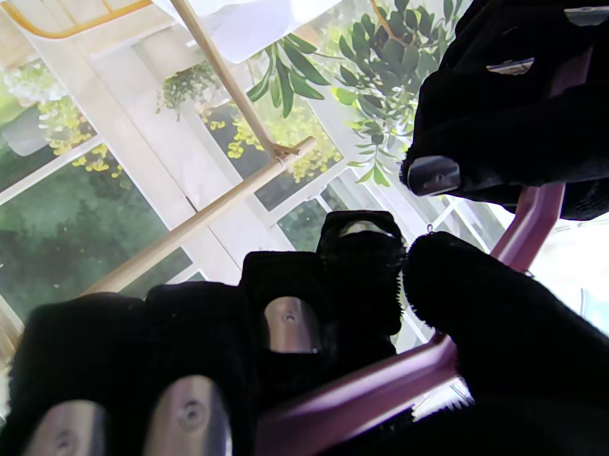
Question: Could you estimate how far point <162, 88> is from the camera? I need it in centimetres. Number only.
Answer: 48.5

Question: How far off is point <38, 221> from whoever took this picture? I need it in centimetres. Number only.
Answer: 42.6

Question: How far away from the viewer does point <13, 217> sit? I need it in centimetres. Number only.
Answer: 41.6

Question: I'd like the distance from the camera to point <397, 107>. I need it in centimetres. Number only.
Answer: 65.2

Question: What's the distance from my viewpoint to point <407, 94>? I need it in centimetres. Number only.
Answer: 65.8

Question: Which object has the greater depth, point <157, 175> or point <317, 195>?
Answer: point <317, 195>

